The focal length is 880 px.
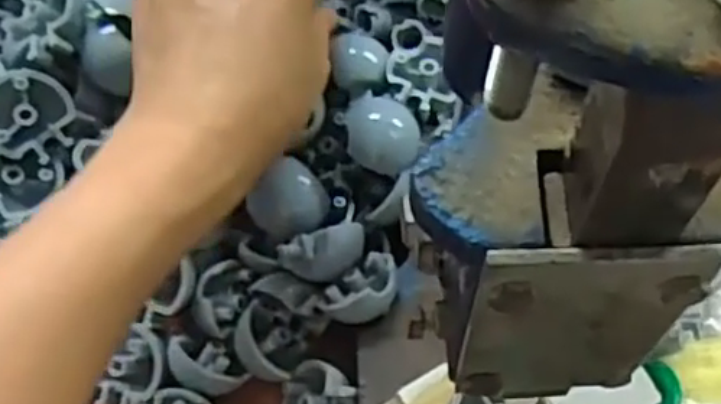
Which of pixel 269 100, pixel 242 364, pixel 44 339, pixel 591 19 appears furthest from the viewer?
pixel 242 364

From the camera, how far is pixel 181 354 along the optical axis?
0.384 metres

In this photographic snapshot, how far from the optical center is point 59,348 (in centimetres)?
29.1

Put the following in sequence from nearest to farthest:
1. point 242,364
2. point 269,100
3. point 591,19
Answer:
point 591,19 < point 269,100 < point 242,364

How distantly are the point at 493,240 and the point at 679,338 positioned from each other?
24.1 cm

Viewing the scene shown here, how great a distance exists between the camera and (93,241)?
29.8cm

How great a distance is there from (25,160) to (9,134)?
0.041 feet

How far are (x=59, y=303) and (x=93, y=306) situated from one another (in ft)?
0.035

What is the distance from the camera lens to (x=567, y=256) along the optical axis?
17.6cm

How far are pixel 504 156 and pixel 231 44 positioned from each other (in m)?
0.173

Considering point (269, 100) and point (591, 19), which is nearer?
point (591, 19)

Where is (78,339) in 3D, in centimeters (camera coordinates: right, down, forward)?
(-8.8, 4.4, 29.6)

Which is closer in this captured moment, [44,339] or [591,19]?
[591,19]

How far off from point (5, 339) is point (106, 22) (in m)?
0.180

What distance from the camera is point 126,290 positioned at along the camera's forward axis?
0.305 m

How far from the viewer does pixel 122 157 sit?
1.059 ft

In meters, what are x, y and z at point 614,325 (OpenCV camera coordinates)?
(0.061, 0.030, 0.206)

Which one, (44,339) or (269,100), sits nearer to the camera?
(44,339)

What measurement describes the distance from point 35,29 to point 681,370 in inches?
13.01

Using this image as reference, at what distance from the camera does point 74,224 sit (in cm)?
30.2

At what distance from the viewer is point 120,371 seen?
0.388 meters

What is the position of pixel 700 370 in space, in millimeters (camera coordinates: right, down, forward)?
(162, 80, 400)

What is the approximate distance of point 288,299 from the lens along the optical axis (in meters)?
0.391
